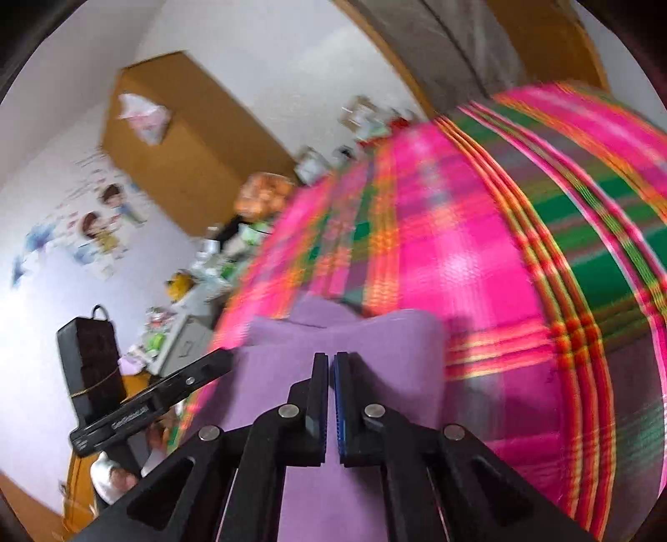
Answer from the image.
How far into the scene is the wardrobe at pixel [175, 138], counting from the camera? Answer: approx. 106.3 cm
For the spot at pixel [188, 279] and the spot at pixel [267, 196], whose distance to the camera is larger? Answer: the spot at pixel [188, 279]
camera to the spot at pixel [447, 397] distance pls Answer: approx. 12.3 cm
Please report the distance between the lens and the spot at pixel [394, 437]. Answer: approx. 6.4 cm
